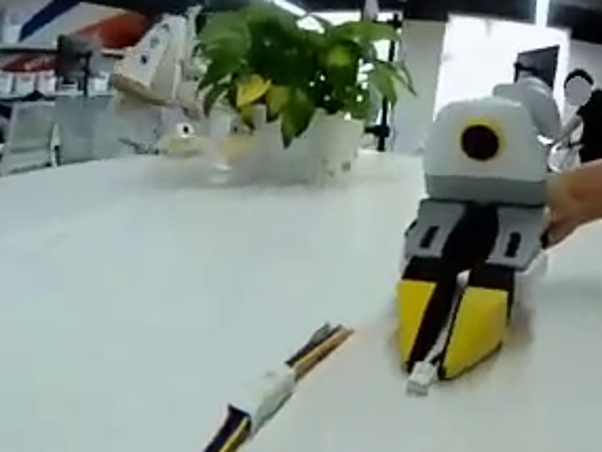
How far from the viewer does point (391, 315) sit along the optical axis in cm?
24.9

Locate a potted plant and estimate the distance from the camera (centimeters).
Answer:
[288,81], 66.8 centimeters

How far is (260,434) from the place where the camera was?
0.478 ft

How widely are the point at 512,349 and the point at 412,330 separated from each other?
64 mm

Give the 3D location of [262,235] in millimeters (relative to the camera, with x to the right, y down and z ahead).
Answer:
(-36, 8, 415)

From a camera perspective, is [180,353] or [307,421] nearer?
[307,421]

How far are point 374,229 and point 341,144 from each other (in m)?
0.31

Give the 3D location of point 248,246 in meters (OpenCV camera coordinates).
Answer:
(-0.045, 0.016, 0.378)

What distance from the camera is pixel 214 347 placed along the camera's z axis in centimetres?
20.7

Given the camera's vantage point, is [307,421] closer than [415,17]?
Yes

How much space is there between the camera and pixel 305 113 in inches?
27.23

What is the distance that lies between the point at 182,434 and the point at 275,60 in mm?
623

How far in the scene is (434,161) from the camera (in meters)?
0.26

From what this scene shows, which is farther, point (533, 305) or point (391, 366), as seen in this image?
point (533, 305)

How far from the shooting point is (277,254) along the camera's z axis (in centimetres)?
35.8

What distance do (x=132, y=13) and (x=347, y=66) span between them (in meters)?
6.13

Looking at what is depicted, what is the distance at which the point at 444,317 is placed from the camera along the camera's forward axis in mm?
209

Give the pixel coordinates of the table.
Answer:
(13, 324)

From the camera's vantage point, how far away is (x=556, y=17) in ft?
14.78
